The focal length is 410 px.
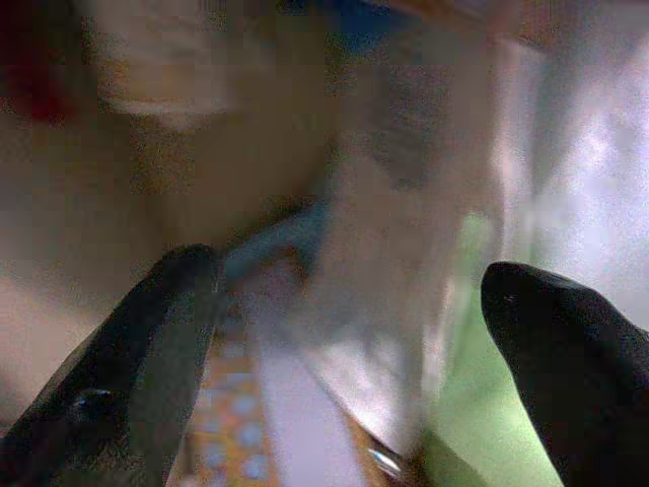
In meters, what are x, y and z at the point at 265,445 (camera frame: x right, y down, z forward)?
(-0.066, 0.214, 0.433)

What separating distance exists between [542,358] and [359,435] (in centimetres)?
36.4

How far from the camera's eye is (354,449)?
0.397 meters

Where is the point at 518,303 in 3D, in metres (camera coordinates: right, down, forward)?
(0.041, 0.013, 0.089)

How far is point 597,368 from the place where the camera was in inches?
2.50

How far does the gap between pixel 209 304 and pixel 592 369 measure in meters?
0.074

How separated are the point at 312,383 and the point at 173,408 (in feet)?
1.300

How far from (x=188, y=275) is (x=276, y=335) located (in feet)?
1.423

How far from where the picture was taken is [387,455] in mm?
393

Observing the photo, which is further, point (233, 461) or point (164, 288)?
point (233, 461)

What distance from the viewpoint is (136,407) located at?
0.060m

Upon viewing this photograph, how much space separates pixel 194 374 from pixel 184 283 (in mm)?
20

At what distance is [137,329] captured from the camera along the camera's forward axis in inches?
2.59

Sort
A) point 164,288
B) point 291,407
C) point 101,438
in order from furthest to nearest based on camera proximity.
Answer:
1. point 291,407
2. point 164,288
3. point 101,438

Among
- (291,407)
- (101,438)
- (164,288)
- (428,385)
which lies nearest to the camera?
(101,438)

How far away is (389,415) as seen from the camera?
15.54 inches

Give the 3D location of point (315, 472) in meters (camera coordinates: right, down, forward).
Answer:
(-0.012, 0.223, 0.399)

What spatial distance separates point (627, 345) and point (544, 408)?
0.076 ft

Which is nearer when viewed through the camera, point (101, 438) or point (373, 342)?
point (101, 438)

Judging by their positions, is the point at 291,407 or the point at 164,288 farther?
the point at 291,407

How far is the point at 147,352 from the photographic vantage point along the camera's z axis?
6.2 centimetres

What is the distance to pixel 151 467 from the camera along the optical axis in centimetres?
6.6

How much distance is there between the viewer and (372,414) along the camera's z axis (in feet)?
1.320
